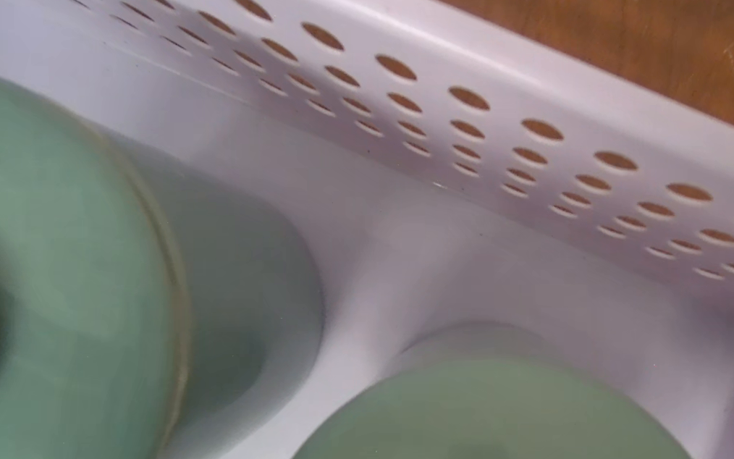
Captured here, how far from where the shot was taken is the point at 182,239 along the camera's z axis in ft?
0.307

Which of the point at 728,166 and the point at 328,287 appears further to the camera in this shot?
the point at 328,287

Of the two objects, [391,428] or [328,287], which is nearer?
[391,428]

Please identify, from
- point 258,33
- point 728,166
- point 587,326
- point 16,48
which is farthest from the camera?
point 16,48

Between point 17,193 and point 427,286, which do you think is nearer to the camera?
point 17,193

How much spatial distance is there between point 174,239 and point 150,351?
1.9 cm

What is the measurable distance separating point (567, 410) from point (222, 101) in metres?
0.144

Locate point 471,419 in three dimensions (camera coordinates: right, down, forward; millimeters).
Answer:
(15, 26, 68)

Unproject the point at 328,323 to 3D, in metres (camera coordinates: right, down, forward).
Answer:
(-0.011, 0.029, 0.159)

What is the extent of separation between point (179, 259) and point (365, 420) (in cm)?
4.0

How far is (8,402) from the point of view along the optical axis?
7.8 centimetres

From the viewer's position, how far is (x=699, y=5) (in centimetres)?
14.6

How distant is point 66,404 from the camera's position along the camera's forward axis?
7.7 cm

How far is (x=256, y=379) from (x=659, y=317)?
4.64 inches

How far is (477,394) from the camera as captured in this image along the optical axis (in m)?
0.069

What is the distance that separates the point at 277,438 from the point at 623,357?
11.3cm

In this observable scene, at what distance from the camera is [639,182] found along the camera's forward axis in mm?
87

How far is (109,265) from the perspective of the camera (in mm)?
80

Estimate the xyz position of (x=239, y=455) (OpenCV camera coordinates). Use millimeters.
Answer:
(-39, 68, 161)

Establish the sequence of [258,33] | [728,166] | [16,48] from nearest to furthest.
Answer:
[728,166], [258,33], [16,48]

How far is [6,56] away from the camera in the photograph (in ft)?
0.622

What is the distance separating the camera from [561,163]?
98 millimetres

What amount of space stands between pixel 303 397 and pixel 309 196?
5.9 cm
